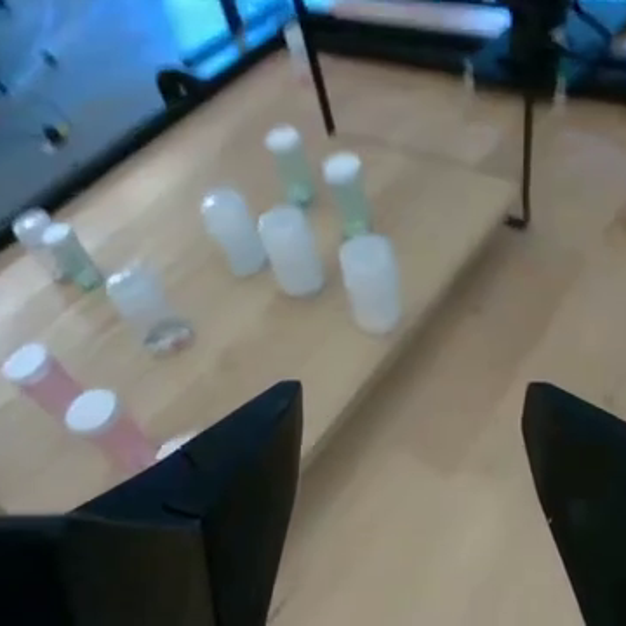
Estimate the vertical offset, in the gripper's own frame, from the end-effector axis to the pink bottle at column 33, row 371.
down: 8.2 cm
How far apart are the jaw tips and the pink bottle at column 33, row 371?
28.8 cm
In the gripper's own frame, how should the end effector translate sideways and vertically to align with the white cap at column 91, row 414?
left: 15.1 cm; down: 9.1 cm
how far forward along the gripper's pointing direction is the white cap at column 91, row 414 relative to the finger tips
15.9 cm
